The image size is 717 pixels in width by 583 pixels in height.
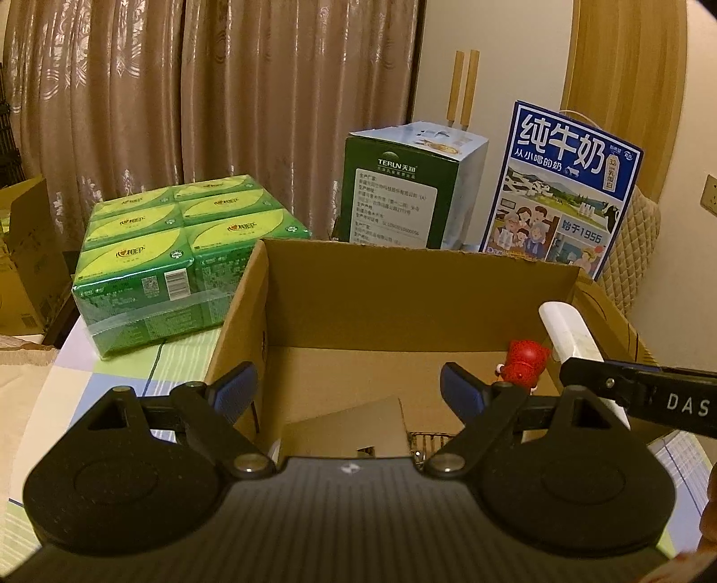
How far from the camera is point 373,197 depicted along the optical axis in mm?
356

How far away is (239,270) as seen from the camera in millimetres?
331

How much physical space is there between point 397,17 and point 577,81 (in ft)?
2.861

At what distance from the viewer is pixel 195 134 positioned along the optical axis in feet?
3.351

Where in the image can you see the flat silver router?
[354,428]

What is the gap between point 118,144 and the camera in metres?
1.017

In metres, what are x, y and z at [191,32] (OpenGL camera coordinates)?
(-0.544, 0.864, -0.805)

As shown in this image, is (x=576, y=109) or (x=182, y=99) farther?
(x=182, y=99)

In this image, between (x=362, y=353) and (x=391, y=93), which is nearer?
(x=362, y=353)

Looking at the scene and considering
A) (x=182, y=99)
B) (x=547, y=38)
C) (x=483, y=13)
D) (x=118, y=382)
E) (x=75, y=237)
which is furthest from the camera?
(x=75, y=237)

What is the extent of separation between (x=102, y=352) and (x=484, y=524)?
379mm

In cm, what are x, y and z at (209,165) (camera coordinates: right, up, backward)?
(-53.7, 45.6, -114.2)

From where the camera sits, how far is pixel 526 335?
1.156 ft

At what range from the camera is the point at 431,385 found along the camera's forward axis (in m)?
0.324

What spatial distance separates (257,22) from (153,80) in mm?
447

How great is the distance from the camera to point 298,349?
1.136ft

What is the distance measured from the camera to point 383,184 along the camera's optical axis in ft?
1.128

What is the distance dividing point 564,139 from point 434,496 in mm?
532
